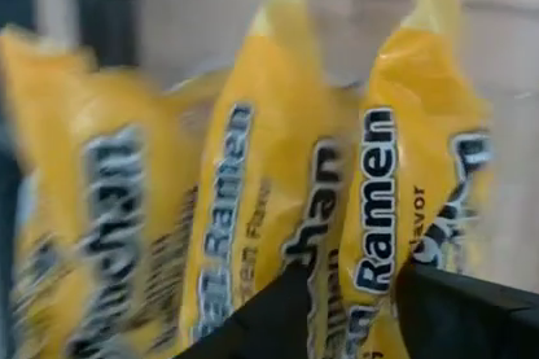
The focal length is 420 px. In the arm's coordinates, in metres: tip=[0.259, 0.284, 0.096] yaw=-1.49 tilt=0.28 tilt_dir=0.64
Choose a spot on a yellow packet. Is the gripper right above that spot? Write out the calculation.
Yellow packet: pixel (109, 150)
Spot straight below the gripper: (349, 284)
Offset right in the image ≈ -0.062 m
Offset up in the image ≈ 0.034 m
Image right, in the arm's axes = (cos(yaw), sin(yaw)) = (cos(-1.49), sin(-1.49)) = (0.081, -0.997)
Image up, in the arm's axes = (-sin(yaw), cos(yaw)) = (0.997, 0.081)
Move = offset right × image right + offset up × image up = -0.062 × (0.081, -0.997) + 0.034 × (0.997, 0.081) = (0.029, 0.065) m
Target = tip + move = (0.259, 0.284) + (0.029, 0.065) = (0.288, 0.349) m
Distance to move = √(0.029² + 0.065²) = 0.071 m
Lined up (within 0.02 m)? 0.071 ≥ 0.02, so no
